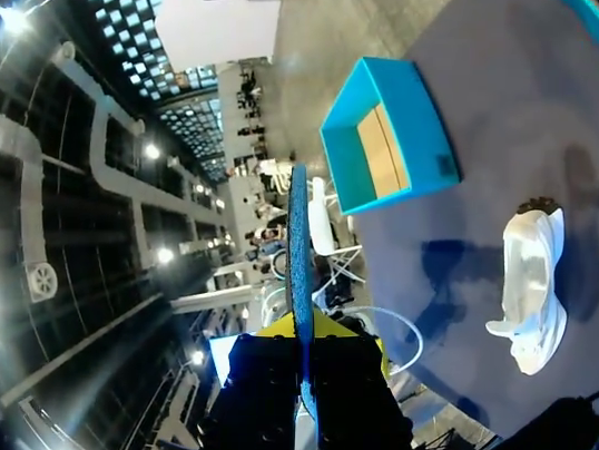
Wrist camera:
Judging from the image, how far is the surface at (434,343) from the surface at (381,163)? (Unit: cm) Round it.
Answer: 57
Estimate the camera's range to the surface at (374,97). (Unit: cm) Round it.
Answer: 55
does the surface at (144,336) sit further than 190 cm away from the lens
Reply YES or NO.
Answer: YES
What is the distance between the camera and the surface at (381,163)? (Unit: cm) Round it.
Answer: 67
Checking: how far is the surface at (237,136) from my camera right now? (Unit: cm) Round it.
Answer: 698
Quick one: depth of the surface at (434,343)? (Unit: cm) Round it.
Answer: 55
